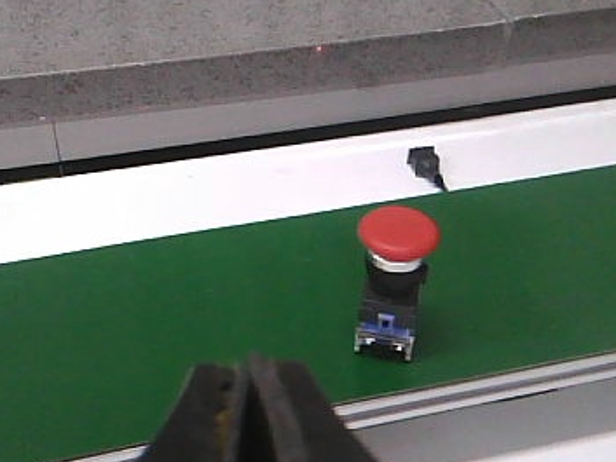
Is the red button at [398, 234]'s width bigger than 0.1 meters? Format: JSON
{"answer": false}
